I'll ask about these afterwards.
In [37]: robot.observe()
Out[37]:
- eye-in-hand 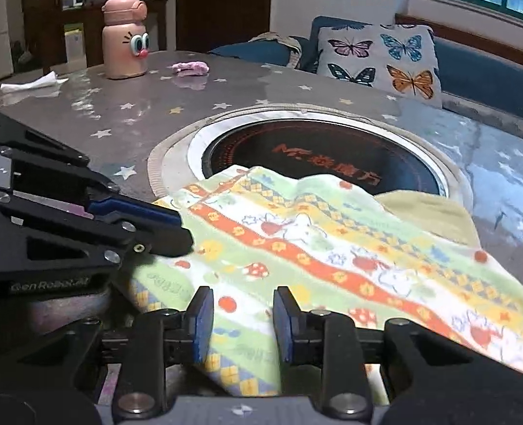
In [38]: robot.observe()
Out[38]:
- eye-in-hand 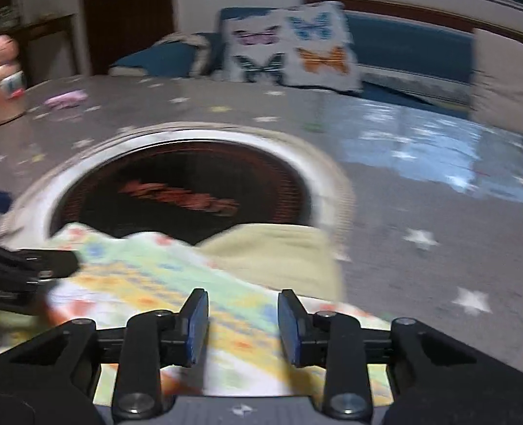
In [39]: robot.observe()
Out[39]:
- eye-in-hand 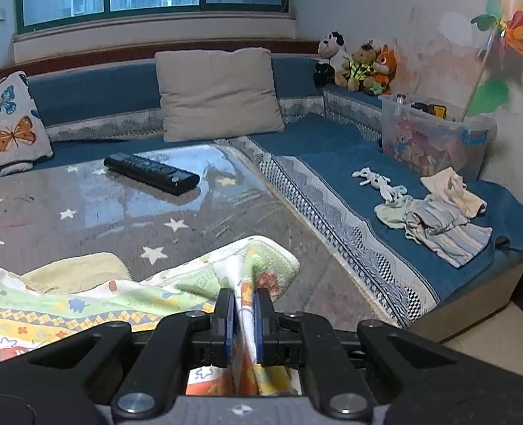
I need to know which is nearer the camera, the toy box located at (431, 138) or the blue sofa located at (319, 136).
Checking the toy box located at (431, 138) against the blue sofa located at (319, 136), the one with less depth is the toy box.

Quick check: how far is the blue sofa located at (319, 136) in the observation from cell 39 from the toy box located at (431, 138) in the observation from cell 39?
The direct distance between the blue sofa located at (319, 136) in the observation from cell 39 and the toy box located at (431, 138) in the observation from cell 39 works out to 61.0 centimeters.

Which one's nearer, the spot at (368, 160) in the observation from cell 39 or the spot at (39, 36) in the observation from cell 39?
Comparing the spot at (368, 160) in the observation from cell 39 and the spot at (39, 36) in the observation from cell 39, the smaller distance from the camera belongs to the spot at (368, 160) in the observation from cell 39.

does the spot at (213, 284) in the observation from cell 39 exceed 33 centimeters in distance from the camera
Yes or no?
no

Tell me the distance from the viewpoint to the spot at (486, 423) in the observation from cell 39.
The spot at (486, 423) in the observation from cell 39 appears at a camera distance of 4.3 centimeters.

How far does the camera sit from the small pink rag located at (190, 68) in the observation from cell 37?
Looking through the camera, the small pink rag located at (190, 68) in the observation from cell 37 is about 59.0 centimeters away.

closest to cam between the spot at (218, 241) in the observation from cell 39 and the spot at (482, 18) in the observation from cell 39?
Between the spot at (482, 18) in the observation from cell 39 and the spot at (218, 241) in the observation from cell 39, the nearer to the camera turns out to be the spot at (218, 241) in the observation from cell 39.

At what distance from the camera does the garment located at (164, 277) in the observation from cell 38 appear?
From where the picture was taken, the garment located at (164, 277) in the observation from cell 38 is about 19.6 centimeters away.

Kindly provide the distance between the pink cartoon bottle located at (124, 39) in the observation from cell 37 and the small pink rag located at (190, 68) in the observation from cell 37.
The small pink rag located at (190, 68) in the observation from cell 37 lies at a distance from the pink cartoon bottle located at (124, 39) in the observation from cell 37 of about 13.0 centimeters.

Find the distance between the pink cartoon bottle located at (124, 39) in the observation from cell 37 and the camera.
The camera is separated from the pink cartoon bottle located at (124, 39) in the observation from cell 37 by 53.7 centimeters.

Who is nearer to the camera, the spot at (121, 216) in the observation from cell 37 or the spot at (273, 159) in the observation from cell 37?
Between the spot at (121, 216) in the observation from cell 37 and the spot at (273, 159) in the observation from cell 37, the one that comes first in depth is the spot at (121, 216) in the observation from cell 37.

